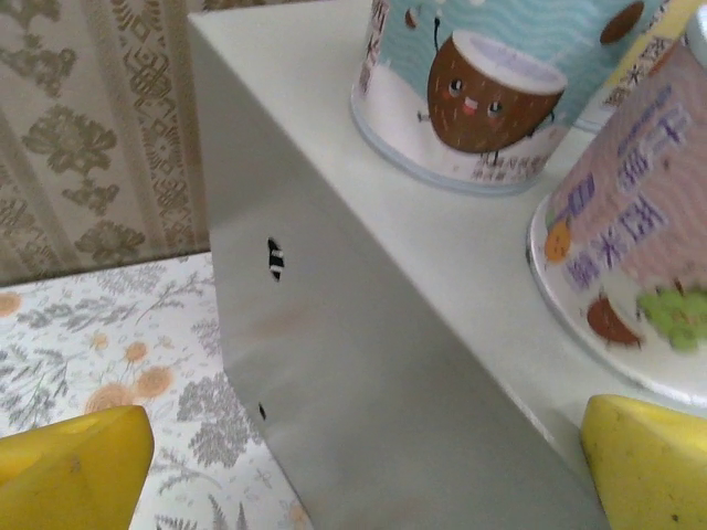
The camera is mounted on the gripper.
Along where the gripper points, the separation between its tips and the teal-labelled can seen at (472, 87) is 4.8 cm.
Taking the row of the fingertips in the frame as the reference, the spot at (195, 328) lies above it.
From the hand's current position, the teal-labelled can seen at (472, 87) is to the right.
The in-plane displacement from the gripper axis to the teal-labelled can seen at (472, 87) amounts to 2.7 cm right and 6.5 cm up.
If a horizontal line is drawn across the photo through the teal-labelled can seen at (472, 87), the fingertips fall below it.
